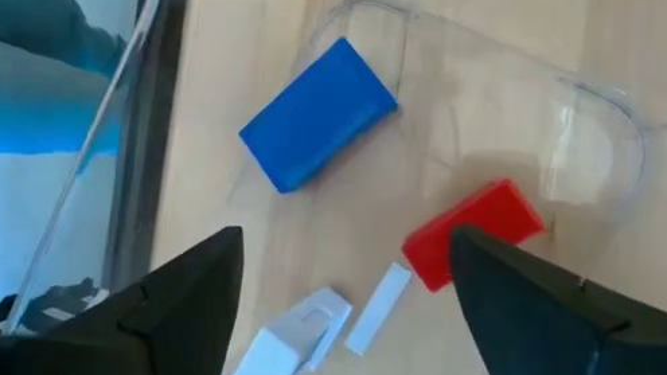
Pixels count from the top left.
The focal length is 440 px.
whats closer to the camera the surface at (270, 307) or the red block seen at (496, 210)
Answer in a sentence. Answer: In this photo, of the surface at (270, 307) and the red block seen at (496, 210), the one closer to the camera is the red block seen at (496, 210).
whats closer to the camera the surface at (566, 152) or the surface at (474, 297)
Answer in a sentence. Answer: In this photo, of the surface at (566, 152) and the surface at (474, 297), the one closer to the camera is the surface at (474, 297).
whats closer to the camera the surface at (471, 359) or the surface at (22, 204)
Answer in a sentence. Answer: In this photo, of the surface at (471, 359) and the surface at (22, 204), the one closer to the camera is the surface at (471, 359).
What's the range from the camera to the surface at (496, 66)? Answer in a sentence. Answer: The distance from the camera to the surface at (496, 66) is 17.5 centimeters.
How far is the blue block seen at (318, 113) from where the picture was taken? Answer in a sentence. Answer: In this image, the depth of the blue block seen at (318, 113) is roughly 18.1 centimeters.
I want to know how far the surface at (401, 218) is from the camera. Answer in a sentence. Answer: The depth of the surface at (401, 218) is 18.8 centimeters.
